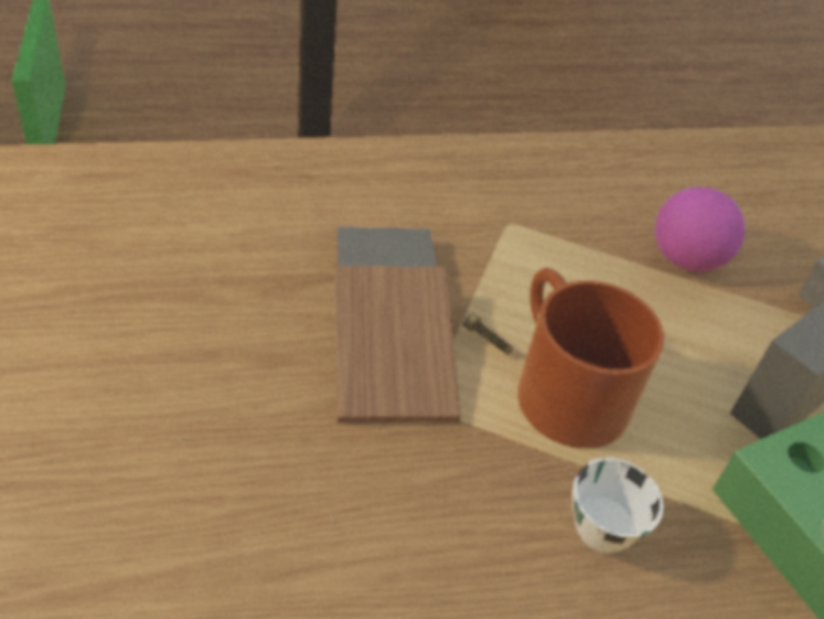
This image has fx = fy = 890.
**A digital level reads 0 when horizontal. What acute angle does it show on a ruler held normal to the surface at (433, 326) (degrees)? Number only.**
77

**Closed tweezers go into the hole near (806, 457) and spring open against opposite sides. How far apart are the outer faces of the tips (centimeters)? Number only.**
2.2

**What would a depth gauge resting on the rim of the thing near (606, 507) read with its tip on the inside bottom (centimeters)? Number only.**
3.0

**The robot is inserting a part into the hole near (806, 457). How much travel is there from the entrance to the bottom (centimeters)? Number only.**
1.6

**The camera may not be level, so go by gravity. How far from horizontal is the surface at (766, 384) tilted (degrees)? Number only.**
90

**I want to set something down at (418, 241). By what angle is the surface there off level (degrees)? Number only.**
0

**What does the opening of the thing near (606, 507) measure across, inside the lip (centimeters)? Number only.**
4.8

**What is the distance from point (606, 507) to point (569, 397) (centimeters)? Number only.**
6.8

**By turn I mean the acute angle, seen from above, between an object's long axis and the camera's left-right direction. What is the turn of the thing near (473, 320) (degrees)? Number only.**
44

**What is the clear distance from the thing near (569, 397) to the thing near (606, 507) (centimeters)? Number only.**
3.0

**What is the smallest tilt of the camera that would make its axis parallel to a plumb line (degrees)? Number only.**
43

